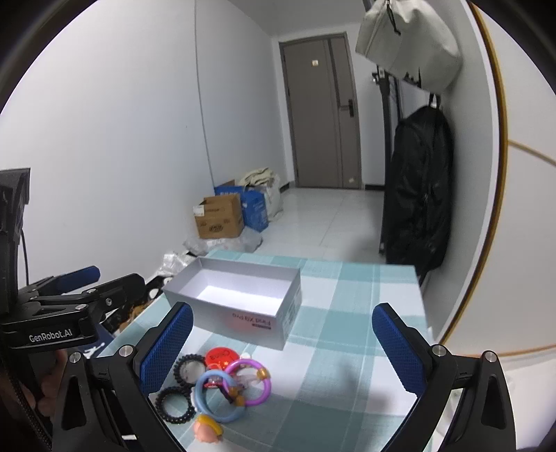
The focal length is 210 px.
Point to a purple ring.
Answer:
(255, 382)

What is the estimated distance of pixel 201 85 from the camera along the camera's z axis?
3.580 ft

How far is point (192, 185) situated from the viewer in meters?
1.227

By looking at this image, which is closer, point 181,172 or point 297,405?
point 297,405

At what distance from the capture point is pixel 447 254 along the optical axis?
1.390 feet

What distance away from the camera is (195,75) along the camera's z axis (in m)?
1.013

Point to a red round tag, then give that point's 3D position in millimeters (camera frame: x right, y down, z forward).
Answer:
(221, 356), at (-74, 138, 224)

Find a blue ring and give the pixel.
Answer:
(217, 396)

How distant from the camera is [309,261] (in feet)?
1.356

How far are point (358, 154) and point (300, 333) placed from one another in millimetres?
2349

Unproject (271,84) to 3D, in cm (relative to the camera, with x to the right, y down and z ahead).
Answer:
(-13.4, -175.6, 193.4)

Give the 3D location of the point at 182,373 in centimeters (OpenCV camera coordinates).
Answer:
(-12.2, 16.0, 20.3)

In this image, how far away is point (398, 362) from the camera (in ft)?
0.233

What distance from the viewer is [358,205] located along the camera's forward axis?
1.885m

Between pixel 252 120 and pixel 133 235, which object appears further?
pixel 252 120

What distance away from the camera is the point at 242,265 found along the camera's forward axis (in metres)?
0.320

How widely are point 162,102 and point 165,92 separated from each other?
75 millimetres

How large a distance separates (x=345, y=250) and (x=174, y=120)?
1272 millimetres

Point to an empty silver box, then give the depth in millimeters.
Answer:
[222, 314], 238 millimeters

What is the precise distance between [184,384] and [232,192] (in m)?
1.310

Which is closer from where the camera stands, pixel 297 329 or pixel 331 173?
pixel 297 329
